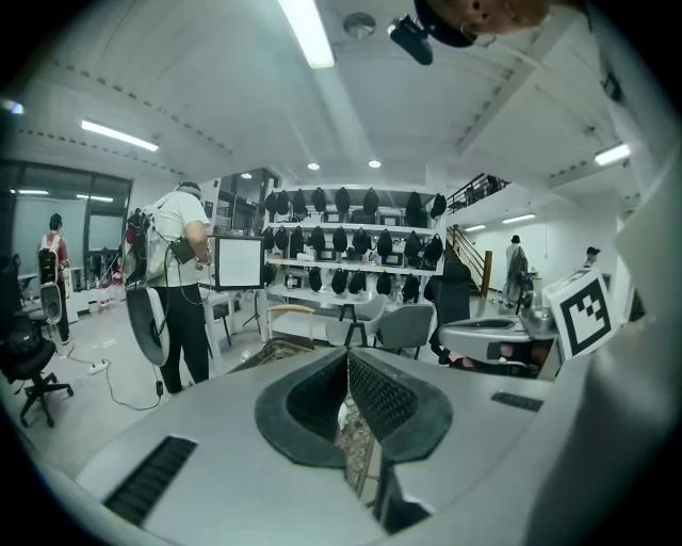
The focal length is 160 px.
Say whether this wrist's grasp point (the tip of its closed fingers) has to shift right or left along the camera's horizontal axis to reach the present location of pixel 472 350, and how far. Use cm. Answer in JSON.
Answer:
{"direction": "right", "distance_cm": 13.1}

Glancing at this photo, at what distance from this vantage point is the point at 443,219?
1436mm

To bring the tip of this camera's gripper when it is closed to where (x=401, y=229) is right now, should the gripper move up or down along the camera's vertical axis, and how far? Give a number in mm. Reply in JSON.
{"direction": "up", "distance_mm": 466}

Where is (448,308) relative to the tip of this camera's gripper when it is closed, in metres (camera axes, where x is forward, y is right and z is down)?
(1.115, 0.884, 0.262)

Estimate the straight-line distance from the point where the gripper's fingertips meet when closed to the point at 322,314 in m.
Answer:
2.309

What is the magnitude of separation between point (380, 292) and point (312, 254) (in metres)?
0.855

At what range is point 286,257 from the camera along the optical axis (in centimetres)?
178.7

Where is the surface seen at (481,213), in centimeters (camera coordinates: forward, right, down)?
(417.7, 449.5, -190.7)

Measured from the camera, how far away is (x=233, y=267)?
45.75 inches

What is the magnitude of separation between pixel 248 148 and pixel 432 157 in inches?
114.20

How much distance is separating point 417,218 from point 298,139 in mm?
2011

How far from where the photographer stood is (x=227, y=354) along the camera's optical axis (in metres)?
1.444

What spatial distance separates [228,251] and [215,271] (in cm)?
19.4

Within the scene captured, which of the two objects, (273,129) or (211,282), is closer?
(211,282)

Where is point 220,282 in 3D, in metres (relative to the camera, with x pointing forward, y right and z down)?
(1.106, -0.988, 0.081)

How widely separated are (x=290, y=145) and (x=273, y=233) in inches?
61.13

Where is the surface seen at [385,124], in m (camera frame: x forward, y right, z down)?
(1.581, 0.523, -1.867)

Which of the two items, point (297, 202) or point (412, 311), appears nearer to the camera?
point (412, 311)

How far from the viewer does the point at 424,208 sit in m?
1.590

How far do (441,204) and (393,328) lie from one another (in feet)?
4.101

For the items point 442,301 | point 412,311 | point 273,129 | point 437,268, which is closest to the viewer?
point 412,311

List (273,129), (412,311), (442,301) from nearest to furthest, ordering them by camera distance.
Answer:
(412,311) → (442,301) → (273,129)

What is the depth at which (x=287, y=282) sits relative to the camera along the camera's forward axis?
6.071 ft

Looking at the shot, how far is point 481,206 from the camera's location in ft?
12.541

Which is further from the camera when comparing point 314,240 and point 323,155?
point 323,155

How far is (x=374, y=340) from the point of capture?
5.099 feet

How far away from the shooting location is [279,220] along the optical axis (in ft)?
5.780
